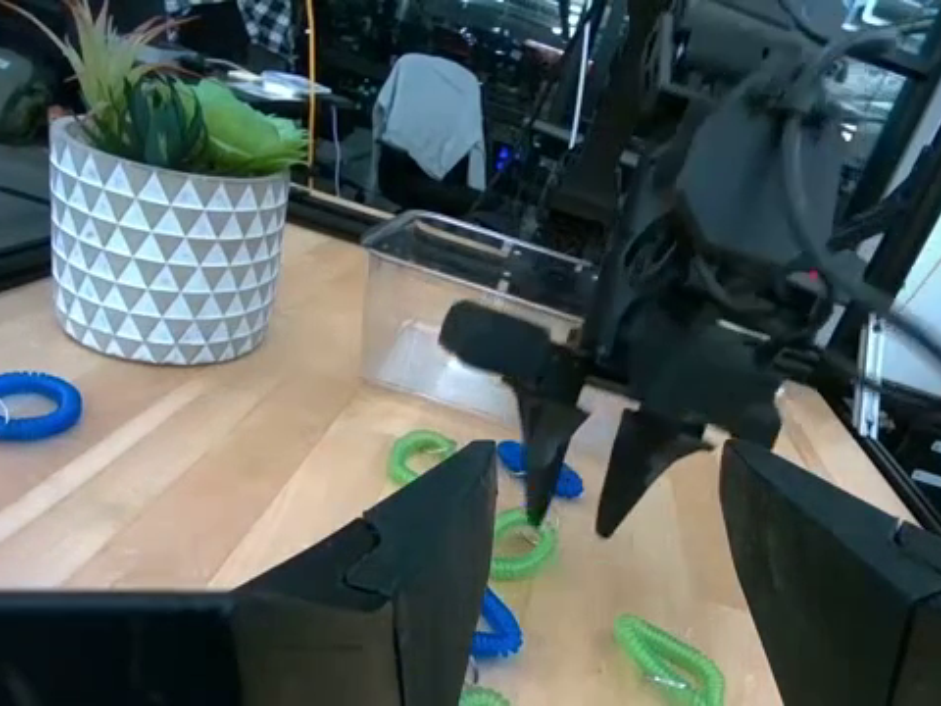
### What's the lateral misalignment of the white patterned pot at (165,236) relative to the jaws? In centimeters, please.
Left by 24 centimeters.

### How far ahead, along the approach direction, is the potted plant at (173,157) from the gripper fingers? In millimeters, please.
280 millimeters.

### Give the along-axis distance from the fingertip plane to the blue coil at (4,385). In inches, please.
8 inches.

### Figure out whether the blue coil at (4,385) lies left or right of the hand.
Left.

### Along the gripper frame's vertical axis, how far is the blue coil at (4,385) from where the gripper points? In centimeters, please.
Down by 7 centimeters.

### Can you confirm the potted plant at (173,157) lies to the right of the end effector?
No.

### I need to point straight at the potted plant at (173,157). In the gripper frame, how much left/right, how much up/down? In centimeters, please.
Left by 23 centimeters and up by 4 centimeters.

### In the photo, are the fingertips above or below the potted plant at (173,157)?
Below.

